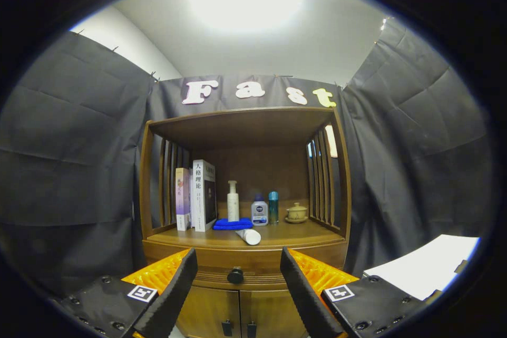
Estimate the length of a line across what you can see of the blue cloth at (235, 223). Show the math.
Actual size ≈ 13.0 cm
Opposite edges: (214, 224), (252, 223)
Size in pixels = √((252 − 214)² + (224 − 223)²) = 38 px
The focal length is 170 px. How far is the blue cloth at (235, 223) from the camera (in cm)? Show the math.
Depth = focal length × actual size ÷ size in pixels = 170 × 13.0 ÷ 38 = 58.2 cm
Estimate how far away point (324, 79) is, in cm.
174.2
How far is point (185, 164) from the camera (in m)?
0.717
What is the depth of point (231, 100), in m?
1.215
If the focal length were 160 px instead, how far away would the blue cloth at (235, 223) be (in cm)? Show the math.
Depth = focal length × actual size ÷ size in pixels = 160 × 13.0 ÷ 38 = 54.7 cm
